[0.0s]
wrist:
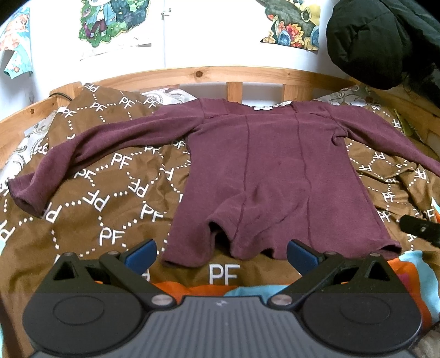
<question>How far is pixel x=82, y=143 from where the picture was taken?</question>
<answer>around 0.266 m</answer>
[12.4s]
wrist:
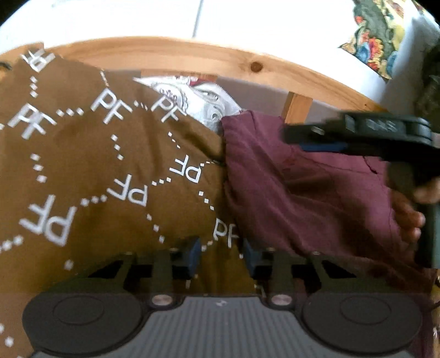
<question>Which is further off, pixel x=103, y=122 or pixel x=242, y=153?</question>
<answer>pixel x=242, y=153</answer>
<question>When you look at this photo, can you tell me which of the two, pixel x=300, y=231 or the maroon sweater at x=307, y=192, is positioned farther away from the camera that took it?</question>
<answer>the maroon sweater at x=307, y=192</answer>
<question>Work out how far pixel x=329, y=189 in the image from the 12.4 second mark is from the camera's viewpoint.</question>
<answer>around 0.248 m</answer>
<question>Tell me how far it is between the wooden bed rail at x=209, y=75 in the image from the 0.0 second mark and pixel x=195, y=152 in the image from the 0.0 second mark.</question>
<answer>around 0.297 m</answer>
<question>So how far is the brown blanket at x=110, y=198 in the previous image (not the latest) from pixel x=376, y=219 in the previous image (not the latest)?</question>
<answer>around 0.417 m</answer>
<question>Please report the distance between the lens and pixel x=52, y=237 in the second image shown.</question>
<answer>around 0.087 m</answer>
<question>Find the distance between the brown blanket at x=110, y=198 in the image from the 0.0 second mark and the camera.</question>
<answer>around 0.257 m</answer>
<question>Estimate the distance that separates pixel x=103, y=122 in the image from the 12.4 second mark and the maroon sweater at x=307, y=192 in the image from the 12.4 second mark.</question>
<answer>around 0.236 m</answer>
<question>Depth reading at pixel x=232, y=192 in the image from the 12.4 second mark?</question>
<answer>around 0.203 m</answer>
